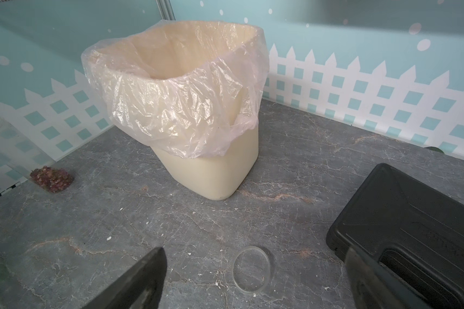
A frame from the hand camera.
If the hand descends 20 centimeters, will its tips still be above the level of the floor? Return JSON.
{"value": true}
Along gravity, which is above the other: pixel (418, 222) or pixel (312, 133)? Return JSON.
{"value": "pixel (418, 222)"}
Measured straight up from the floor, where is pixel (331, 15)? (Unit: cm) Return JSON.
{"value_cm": 23.1}
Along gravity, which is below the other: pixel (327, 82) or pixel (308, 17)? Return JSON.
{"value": "pixel (327, 82)"}
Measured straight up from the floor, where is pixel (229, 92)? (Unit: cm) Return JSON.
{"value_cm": 24.5}
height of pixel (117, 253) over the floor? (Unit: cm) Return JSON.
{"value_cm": 0.0}
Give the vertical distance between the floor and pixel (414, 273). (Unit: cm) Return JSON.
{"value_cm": 4.9}
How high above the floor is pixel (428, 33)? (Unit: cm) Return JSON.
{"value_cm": 21.3}
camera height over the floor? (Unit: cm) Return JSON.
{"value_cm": 34.7}
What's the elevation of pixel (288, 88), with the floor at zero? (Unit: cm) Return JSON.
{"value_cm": 3.6}
